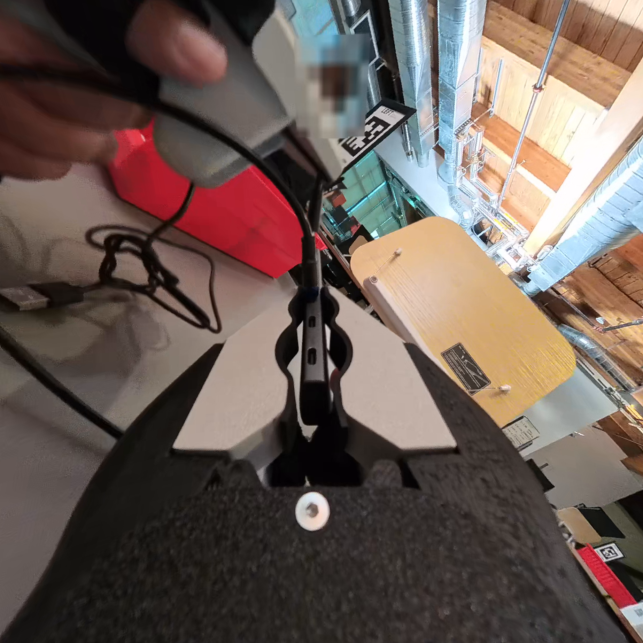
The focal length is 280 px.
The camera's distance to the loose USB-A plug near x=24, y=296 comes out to 12.9cm.
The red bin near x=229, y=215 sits 31.3cm from the camera.
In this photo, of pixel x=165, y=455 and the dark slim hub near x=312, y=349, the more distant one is the dark slim hub near x=312, y=349.
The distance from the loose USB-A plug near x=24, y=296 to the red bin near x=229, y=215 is 21.6cm.
